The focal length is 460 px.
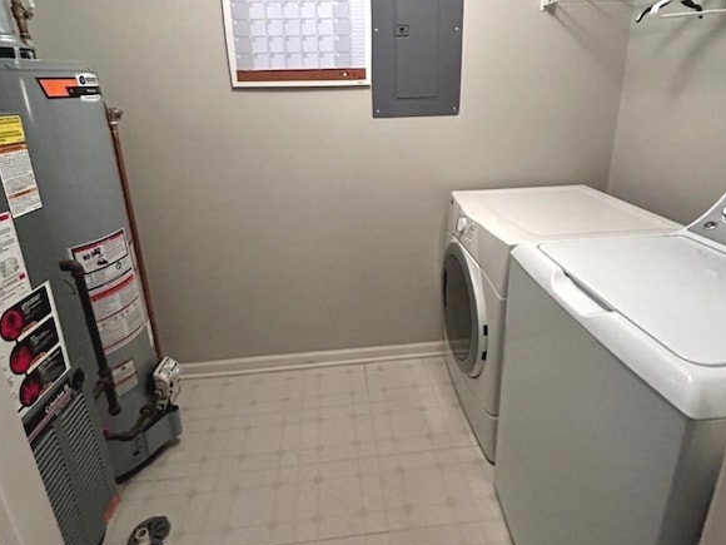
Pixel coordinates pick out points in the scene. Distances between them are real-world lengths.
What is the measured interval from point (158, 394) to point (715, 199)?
6.74 ft

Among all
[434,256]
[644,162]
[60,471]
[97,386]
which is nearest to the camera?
[60,471]

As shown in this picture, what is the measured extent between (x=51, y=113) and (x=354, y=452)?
1.50 m

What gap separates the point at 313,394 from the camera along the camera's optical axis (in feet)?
7.03

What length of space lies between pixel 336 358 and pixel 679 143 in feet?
5.61

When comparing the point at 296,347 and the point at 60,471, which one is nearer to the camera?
the point at 60,471

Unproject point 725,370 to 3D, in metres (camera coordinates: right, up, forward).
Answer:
(0.52, -0.14, 0.65)

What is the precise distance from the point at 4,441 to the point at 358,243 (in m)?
1.64

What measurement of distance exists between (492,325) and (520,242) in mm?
336

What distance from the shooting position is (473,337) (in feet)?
5.39

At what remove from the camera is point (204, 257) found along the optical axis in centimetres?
208

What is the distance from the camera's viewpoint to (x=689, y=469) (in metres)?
0.64

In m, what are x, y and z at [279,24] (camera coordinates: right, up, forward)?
(-0.32, 0.94, 1.75)

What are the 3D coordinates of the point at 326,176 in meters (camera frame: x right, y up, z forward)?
(-0.16, 0.42, 2.00)

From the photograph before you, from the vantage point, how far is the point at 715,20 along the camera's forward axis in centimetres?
143

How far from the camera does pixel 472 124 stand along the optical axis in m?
1.97

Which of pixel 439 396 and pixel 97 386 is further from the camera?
pixel 439 396

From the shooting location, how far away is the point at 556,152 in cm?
205

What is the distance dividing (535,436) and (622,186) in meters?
1.37

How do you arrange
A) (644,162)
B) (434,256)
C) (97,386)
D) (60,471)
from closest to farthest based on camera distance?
1. (60,471)
2. (97,386)
3. (644,162)
4. (434,256)

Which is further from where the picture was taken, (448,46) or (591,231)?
(448,46)

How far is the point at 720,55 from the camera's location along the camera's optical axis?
143 cm

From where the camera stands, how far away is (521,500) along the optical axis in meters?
1.30
